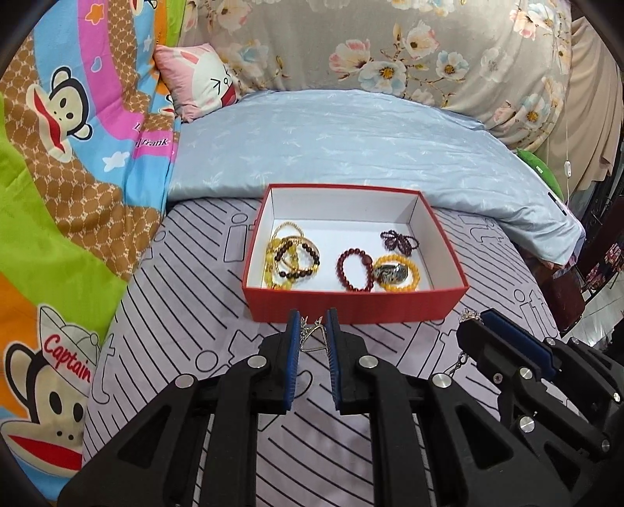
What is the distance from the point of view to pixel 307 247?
1.032ft

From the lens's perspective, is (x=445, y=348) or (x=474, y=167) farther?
(x=474, y=167)

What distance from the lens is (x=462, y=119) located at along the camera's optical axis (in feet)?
2.844

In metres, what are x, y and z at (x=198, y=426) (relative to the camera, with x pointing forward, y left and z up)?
(0.057, 0.037, -0.057)

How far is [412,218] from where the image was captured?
359mm

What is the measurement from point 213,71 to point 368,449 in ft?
3.612

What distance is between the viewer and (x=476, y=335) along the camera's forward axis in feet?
0.312

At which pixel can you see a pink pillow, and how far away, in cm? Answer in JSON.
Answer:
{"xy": [199, 82], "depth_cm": 62.7}

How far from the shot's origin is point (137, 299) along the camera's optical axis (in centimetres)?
25.4

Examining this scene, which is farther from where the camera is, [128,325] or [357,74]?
[357,74]

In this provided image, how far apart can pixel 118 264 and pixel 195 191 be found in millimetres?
193

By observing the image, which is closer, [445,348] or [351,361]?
[351,361]

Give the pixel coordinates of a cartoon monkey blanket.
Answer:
[59,176]

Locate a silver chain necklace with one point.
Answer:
(312, 336)

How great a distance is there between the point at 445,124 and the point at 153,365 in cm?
116.7

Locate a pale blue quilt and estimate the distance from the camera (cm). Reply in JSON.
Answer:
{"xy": [351, 144], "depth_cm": 51.3}

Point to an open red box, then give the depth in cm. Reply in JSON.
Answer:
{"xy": [353, 306], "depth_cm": 22.1}

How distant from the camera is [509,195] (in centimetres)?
42.9

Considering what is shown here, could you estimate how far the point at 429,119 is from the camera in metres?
0.802

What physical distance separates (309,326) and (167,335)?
165 mm

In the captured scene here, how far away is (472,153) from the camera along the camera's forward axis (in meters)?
0.602

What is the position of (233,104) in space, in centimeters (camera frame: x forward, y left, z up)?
(85.6, 34.3, 64.6)
